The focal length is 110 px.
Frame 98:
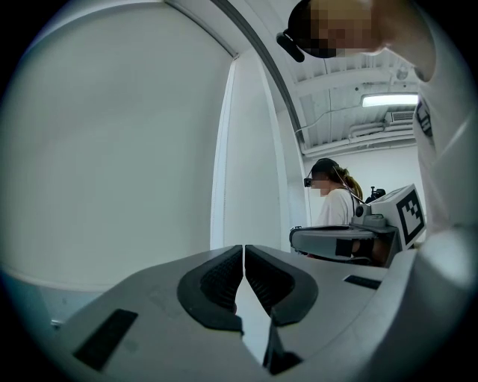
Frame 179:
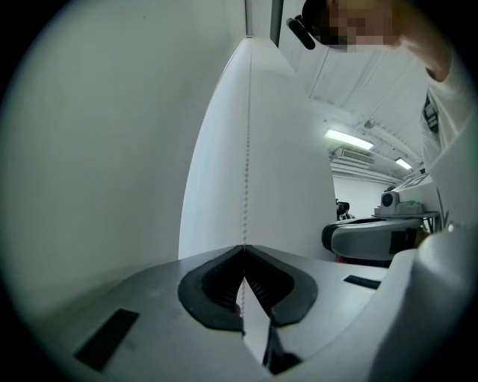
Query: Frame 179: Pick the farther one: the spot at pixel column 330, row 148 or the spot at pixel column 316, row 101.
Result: the spot at pixel column 330, row 148
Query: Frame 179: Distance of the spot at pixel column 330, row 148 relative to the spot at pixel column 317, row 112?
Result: 121.5cm
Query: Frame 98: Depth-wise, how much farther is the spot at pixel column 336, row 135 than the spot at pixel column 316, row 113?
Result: 37.5cm
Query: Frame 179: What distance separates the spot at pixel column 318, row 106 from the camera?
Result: 115.7cm
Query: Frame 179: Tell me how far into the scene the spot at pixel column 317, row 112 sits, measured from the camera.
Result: 120.9cm
